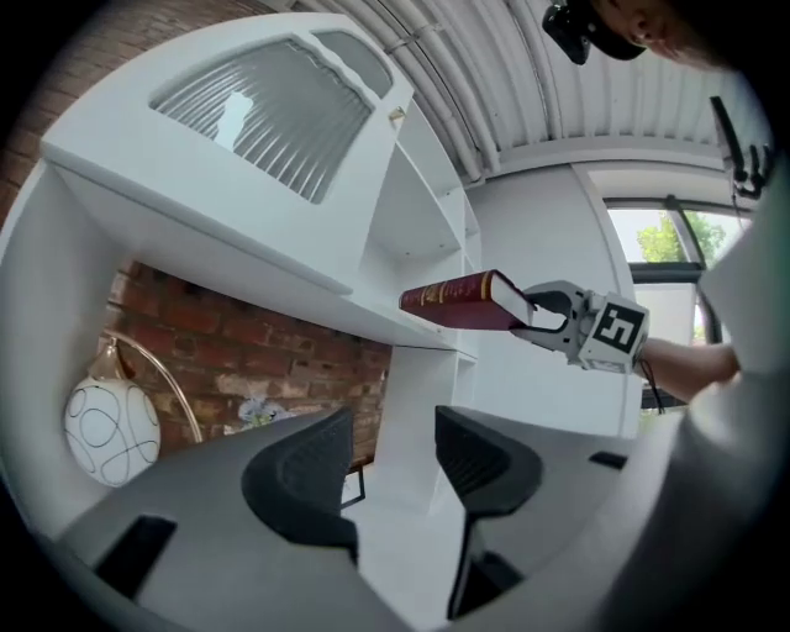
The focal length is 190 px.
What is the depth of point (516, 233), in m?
1.058
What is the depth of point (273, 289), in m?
0.194
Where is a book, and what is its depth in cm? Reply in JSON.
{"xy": [484, 299], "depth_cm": 22.0}
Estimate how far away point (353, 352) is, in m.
0.595
